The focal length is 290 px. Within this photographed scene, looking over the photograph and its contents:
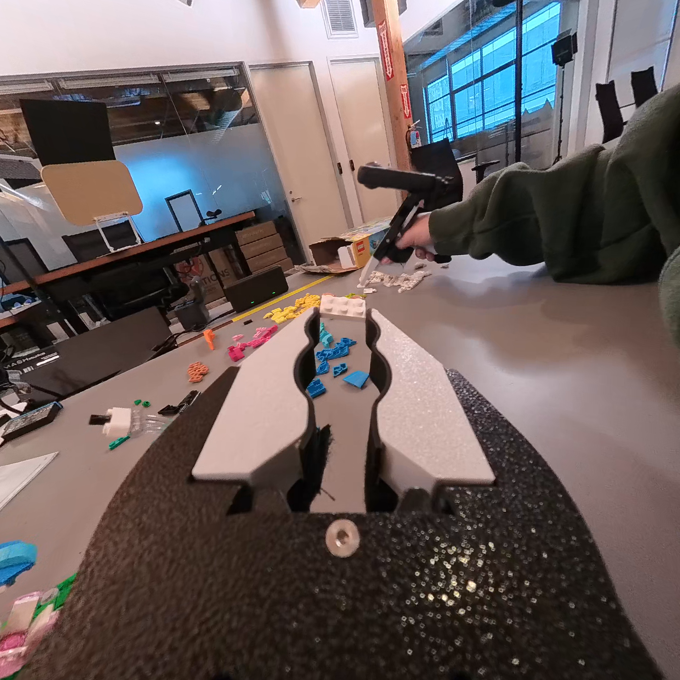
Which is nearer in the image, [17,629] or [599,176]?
[17,629]

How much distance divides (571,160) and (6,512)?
627mm

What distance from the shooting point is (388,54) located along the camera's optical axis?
294.7cm

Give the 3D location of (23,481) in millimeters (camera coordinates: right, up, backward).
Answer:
(-309, -138, -278)

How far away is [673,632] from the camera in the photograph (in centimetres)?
10.0

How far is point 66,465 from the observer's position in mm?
285

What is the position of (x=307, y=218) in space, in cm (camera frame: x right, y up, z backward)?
(-49.4, 183.5, -430.4)

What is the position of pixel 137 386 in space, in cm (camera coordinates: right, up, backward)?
(-28.8, -6.6, -40.6)

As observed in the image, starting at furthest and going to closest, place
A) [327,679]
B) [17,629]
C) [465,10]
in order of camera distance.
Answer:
[465,10]
[17,629]
[327,679]

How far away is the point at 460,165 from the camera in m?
3.913

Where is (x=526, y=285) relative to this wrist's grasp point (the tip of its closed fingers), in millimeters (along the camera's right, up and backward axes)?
(234, 53, -206)

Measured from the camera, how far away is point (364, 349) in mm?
327

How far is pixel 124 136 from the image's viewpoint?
297.7 centimetres

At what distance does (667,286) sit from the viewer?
190 millimetres

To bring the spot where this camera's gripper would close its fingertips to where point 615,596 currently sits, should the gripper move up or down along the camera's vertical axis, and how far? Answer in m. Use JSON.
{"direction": "down", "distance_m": 0.057}

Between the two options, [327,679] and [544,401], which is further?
[544,401]

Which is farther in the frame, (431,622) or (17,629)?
(17,629)

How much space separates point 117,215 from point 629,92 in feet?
20.462

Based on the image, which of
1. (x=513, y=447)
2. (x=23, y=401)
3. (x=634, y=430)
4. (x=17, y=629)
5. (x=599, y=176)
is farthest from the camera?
(x=23, y=401)

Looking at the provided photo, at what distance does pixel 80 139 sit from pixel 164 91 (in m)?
2.737

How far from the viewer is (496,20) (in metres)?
4.135

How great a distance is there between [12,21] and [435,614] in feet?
14.603

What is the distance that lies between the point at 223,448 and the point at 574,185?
1.302 feet

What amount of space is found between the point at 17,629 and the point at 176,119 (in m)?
4.328

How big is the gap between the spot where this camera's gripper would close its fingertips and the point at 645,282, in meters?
0.348

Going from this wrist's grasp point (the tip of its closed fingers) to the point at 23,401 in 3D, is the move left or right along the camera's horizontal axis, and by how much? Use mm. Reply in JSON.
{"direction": "left", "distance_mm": 538}

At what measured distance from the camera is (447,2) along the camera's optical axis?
11.530 ft
